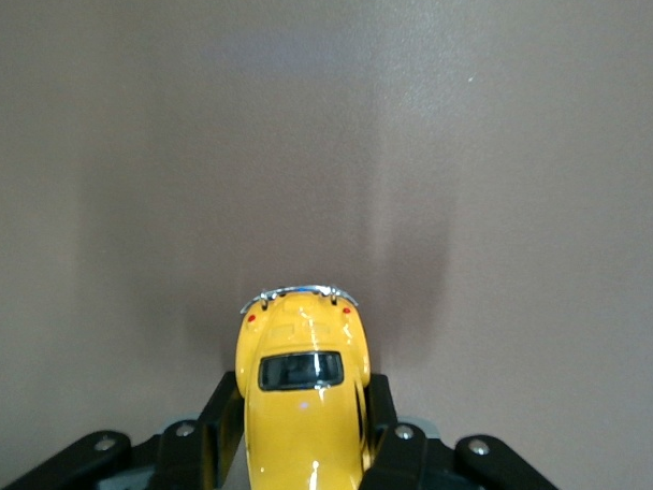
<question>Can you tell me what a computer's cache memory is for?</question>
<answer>Cache memory keeps frequently used data close to the processor so that it can be reached faster.</answer>
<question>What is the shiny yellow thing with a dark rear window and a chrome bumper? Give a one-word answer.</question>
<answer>Car</answer>
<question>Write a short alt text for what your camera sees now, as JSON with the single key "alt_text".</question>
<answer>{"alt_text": "A yellow toy car held between two black gripper fingers above a plain grey-brown surface."}</answer>
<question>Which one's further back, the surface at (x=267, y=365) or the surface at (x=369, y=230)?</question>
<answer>surface at (x=369, y=230)</answer>
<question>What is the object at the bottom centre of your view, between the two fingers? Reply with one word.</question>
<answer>Car</answer>
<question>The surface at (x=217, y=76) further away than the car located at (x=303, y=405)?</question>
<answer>yes</answer>
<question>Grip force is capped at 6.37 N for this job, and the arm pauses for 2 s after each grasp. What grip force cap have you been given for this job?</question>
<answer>My grip force is capped at 6.37 N.</answer>
